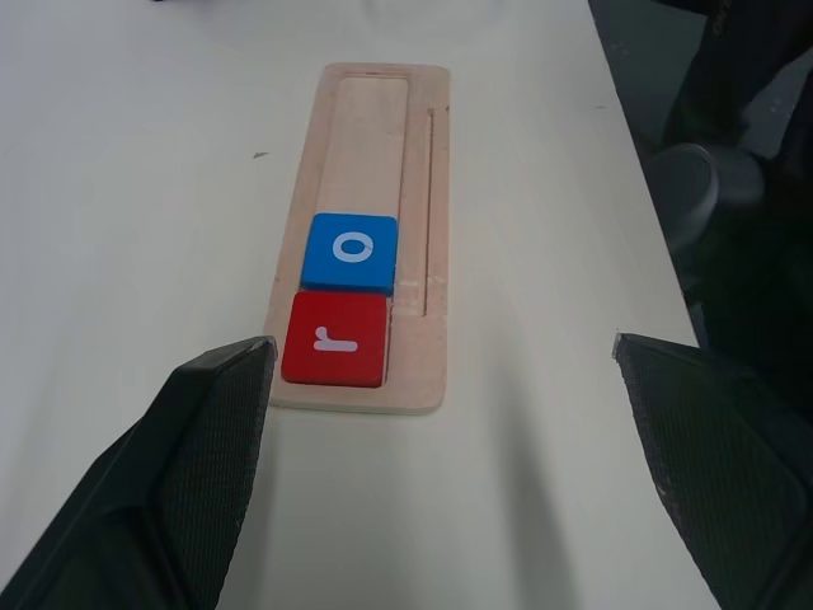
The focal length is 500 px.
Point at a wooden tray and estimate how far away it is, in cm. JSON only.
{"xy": [376, 142], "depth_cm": 19.6}
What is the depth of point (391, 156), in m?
0.191
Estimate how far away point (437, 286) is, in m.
0.160
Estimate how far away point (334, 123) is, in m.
0.202
